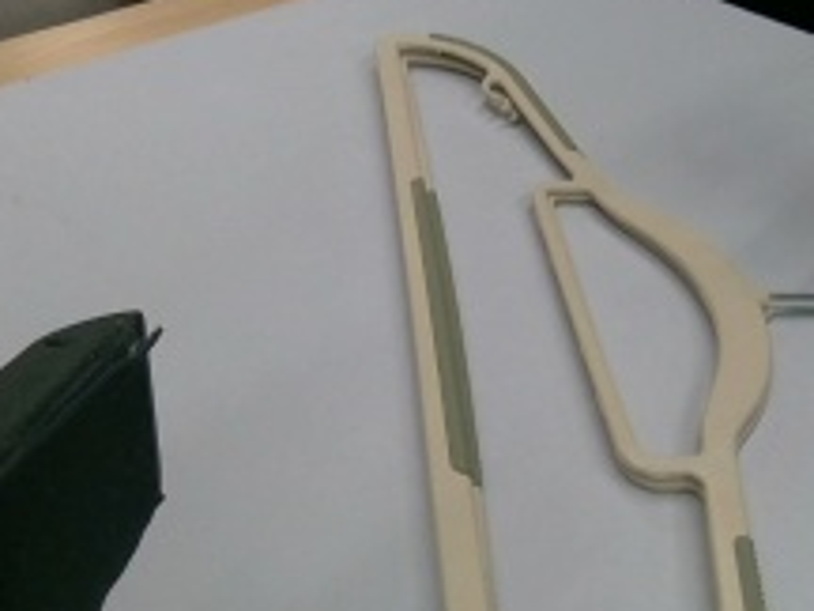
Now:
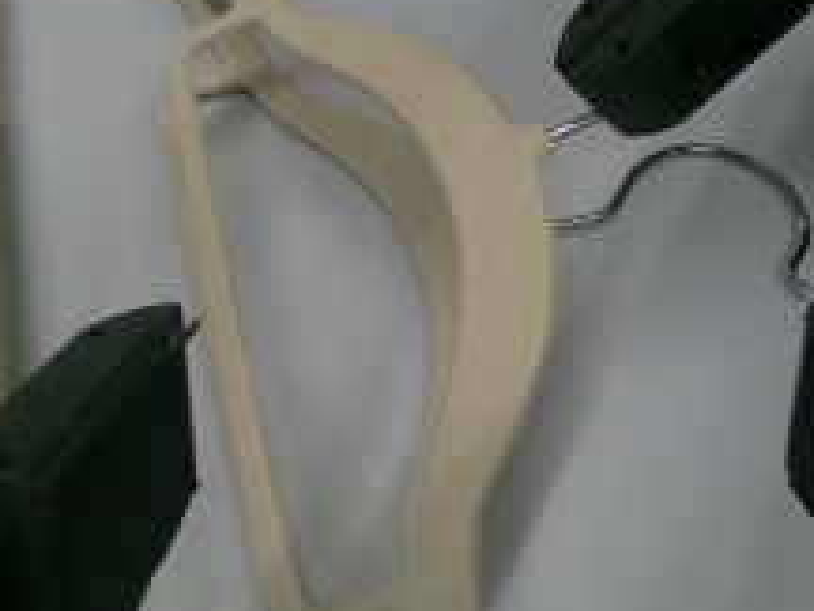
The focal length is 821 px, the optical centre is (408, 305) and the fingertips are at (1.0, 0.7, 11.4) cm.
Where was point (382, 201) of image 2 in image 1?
[684, 277]
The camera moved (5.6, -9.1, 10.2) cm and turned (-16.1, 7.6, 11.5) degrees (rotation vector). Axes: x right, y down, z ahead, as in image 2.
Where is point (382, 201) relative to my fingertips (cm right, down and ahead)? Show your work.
Same point in image 1: (684, 277)
Lens distortion: small
Without the rotation = (684, 277) rotated by (16.1, -7.6, -11.5) degrees = (545, -2)
Disparity in y = -2 - 201 = -203 px
Pixels from centre = -2 - 305 = -307 px
Depth = (focal length * move down - pixels from centre * move ahead) / disparity = (821 * (-9.1) - (-307) * 10.2) / (-203) = (-7471.1 - (-3131.4)) / (-203) = -4339.7 / (-203) = 21.4 cm
Right of the camera = (x - centre x) * depth / focal length = (382 - 408) * 21.4 / 821 = -0.7 cm
Down from the camera = (y - centre y) * depth / focal length = (201 - 305) * 21.4 / 821 = -2.7 cm
Offset = (right, down, depth) - fingertips = (-0.7, -2.7, 21.4) - (1.0, 0.7, 11.4) = (-1.7, -3.4, 10.0) cm
Between the fingers? no
